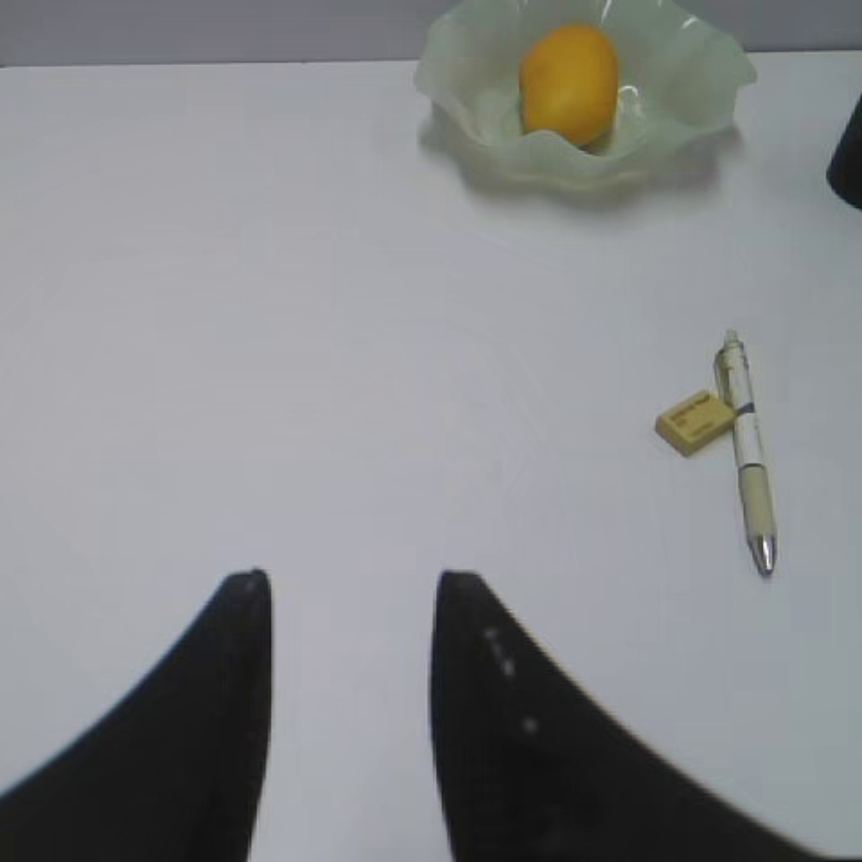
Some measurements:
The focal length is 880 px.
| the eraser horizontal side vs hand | right |
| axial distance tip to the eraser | 0.296 m |
